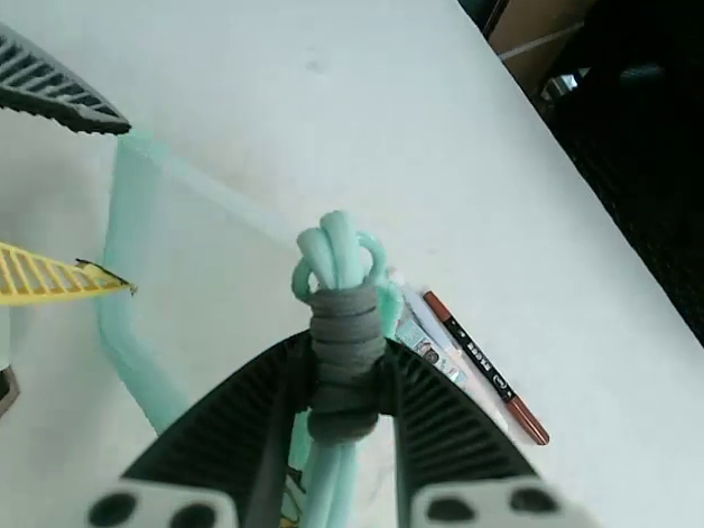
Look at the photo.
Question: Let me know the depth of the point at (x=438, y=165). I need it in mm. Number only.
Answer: 481

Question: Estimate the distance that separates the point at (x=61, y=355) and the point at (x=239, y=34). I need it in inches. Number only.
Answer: 12.0

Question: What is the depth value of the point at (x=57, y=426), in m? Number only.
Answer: 0.295

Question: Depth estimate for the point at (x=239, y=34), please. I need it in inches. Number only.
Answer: 17.8

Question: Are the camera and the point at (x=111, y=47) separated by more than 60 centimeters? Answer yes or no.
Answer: no

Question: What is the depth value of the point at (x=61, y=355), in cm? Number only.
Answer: 31.1

